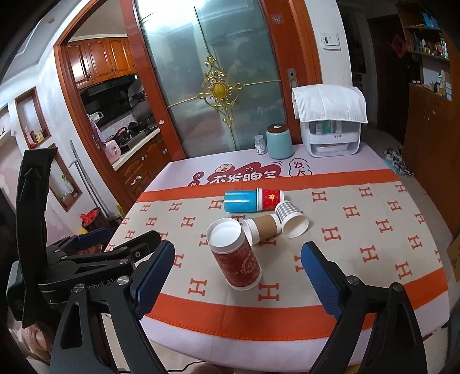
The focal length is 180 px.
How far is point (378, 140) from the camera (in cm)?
195.0
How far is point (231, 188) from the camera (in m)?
0.669
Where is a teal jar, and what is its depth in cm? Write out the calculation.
Position in the image: (280, 147)
Edge pixels: (266, 144), (291, 139)
Size in pixels = √((291 − 266)² + (144 − 139)²) = 25 px
Actual size ≈ 10.9 cm
Distance = focal length × actual size / size in pixels = 180 × 10.9 / 25 = 78.5 cm
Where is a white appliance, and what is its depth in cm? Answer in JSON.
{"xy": [331, 112], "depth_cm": 53.3}
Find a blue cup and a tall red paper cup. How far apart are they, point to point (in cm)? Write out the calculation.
Blue cup: at (237, 201), depth ≈ 52.4 cm
Tall red paper cup: at (232, 251), depth ≈ 27.9 cm
Offset in the image plane ≈ 7.5 cm
Depth offset = 52.4 − 27.9 = 24.5 cm
Straight-line distance = √(offset in the image plane² + depth offset²) = √(7.5² + 24.5²) = 25.6 cm
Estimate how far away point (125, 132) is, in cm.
161.9
